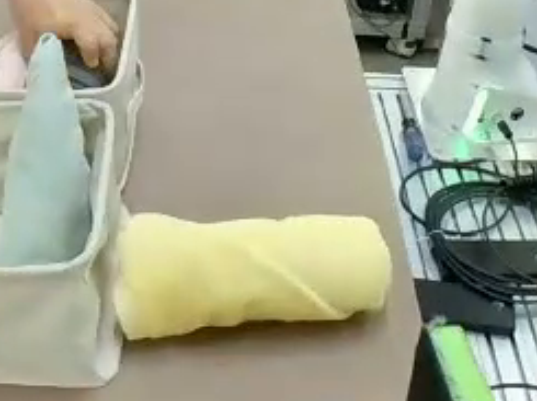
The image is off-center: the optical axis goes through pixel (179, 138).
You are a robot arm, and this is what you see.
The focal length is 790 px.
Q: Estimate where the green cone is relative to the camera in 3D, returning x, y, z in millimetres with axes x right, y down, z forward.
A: (-109, 20, 635)
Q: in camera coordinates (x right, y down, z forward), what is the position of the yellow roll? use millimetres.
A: (57, 111, 631)
